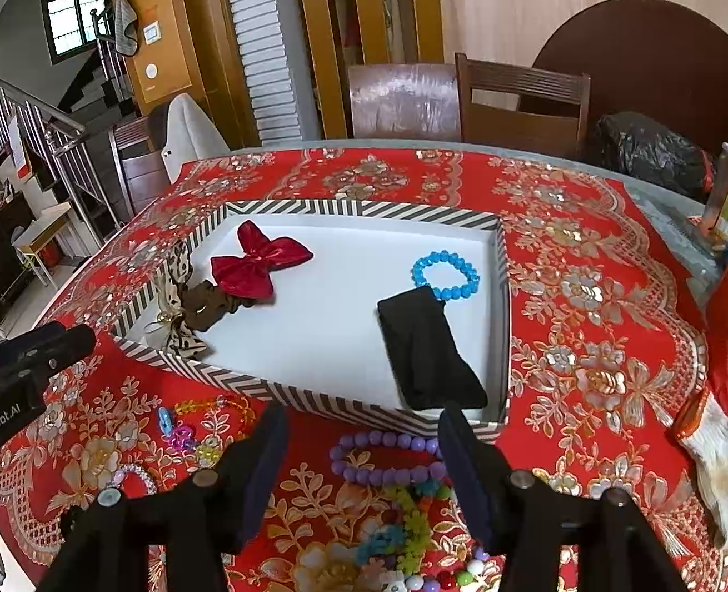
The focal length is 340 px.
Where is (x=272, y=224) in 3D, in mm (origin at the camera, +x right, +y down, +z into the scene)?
(-112, -90, 404)

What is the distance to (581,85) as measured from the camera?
671 mm

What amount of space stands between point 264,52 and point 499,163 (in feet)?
3.160

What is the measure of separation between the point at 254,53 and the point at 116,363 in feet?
3.829

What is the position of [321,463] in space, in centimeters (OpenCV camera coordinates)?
(-2.7, 10.6, 19.6)

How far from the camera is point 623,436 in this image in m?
0.177

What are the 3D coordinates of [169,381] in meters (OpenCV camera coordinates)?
(-0.168, 0.070, 0.253)

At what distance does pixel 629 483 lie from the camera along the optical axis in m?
0.150

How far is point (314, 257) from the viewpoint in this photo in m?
0.350

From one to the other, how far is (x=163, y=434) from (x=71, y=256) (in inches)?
126.42

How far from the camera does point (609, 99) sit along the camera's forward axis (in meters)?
0.686

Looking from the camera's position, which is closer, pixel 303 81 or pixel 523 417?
pixel 523 417

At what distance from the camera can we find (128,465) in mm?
194

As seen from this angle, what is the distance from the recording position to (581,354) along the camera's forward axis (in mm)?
233

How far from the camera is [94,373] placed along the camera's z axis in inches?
10.45

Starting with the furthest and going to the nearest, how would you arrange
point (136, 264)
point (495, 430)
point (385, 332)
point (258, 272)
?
point (136, 264) > point (258, 272) > point (385, 332) > point (495, 430)

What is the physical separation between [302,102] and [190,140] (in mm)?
449

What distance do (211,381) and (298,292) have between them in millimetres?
118

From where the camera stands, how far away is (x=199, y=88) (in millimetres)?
976

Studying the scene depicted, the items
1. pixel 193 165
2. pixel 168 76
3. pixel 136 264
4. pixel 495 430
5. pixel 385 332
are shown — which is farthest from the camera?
pixel 168 76

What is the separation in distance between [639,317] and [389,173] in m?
0.396

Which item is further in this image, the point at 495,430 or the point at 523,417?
the point at 523,417

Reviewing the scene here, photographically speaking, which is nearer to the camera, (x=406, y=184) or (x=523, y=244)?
(x=523, y=244)
